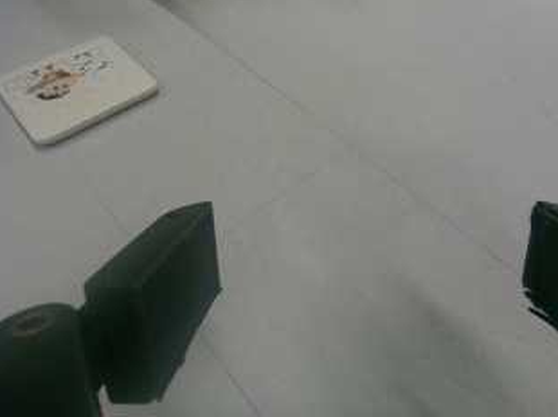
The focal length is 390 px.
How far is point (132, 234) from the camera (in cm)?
14.4
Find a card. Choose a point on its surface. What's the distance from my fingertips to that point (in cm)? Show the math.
Where the fingertips would meet: pixel (366, 223), depth ≈ 11.2 cm
Card: pixel (76, 87), depth ≈ 18.3 cm
Forward = object depth - fingertip depth = 18.3 - 11.2 = 7.1 cm
Right of the fingertips ≈ -13.1 cm
Down from the fingertips ≈ -6.0 cm
Straight-line distance = √(forward² + right² + down²) = √(7.1² + (-13.1)² + (-6.0)²) = 16.1 cm
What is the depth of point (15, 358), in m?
0.053
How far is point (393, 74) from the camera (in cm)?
20.1
